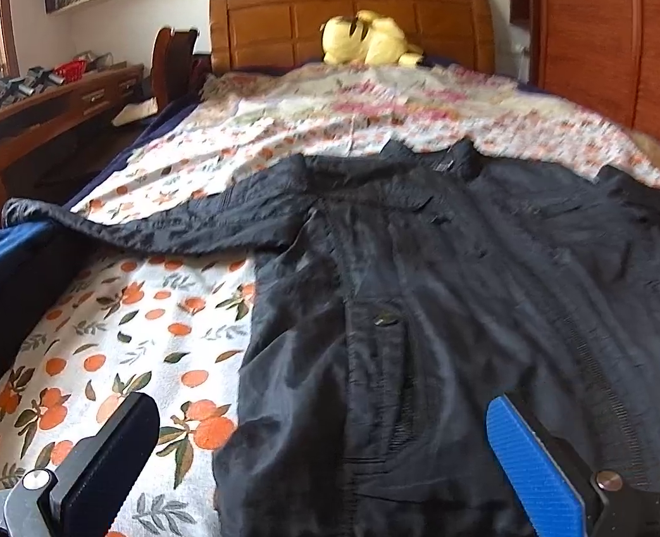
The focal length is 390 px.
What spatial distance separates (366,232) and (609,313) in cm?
24.7

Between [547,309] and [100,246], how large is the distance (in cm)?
48.9

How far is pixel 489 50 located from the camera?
1.631 m

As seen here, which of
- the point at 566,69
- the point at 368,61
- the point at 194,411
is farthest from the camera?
the point at 368,61

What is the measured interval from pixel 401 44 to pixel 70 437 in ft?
5.804

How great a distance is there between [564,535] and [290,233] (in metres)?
0.363

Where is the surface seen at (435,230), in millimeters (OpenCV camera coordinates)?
(112, -41, 408)

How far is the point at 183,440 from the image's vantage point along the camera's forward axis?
0.191 metres

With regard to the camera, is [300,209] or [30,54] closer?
[300,209]

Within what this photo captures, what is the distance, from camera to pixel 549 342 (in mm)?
231

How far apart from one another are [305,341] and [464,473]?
4.88 inches

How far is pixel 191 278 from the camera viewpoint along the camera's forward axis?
1.200 ft

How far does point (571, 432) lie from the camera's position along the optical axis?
167mm

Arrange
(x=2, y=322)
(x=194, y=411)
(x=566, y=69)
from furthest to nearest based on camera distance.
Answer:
(x=566, y=69), (x=2, y=322), (x=194, y=411)

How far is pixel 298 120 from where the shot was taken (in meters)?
0.931

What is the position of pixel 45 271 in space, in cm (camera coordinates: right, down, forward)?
(-29.7, -0.1, 33.0)

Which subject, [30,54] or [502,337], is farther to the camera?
[30,54]

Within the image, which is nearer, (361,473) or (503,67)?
(361,473)

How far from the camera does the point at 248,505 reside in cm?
13.6

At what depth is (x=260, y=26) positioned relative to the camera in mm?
1602

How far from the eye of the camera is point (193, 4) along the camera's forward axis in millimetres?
1569

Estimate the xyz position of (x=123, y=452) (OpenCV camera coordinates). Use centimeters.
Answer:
(-5.2, 4.6, 8.1)

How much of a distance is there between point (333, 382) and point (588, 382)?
16.3cm
